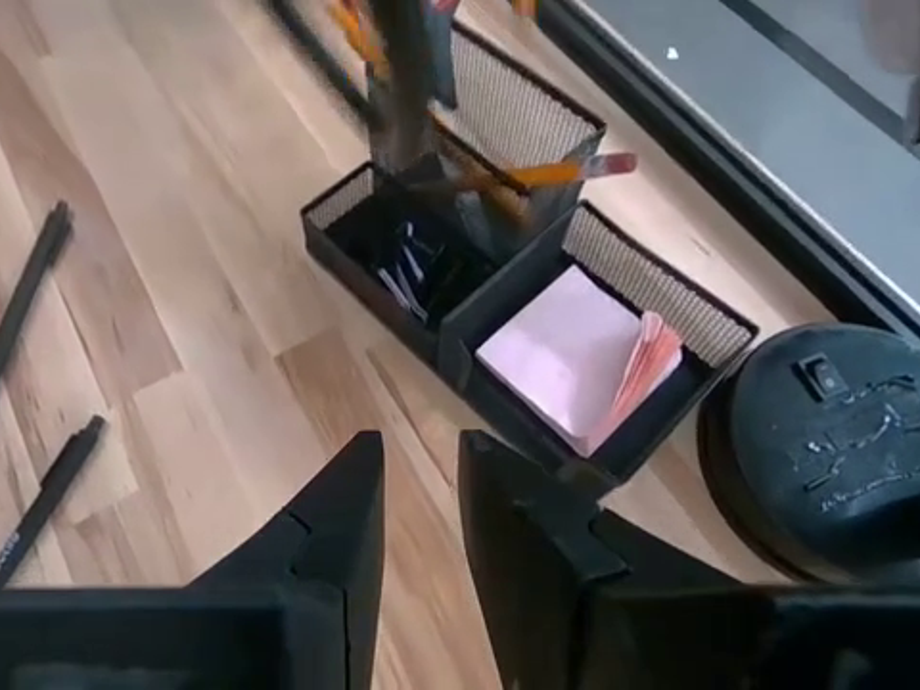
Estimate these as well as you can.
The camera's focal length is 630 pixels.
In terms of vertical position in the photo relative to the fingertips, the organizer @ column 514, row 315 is further up.
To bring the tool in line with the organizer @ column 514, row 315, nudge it right.
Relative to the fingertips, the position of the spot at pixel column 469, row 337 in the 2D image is higher.
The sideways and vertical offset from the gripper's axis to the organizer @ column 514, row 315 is 6.6 centimeters to the right and 4.6 centimeters down.
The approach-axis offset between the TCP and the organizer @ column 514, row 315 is 22.3 centimeters.
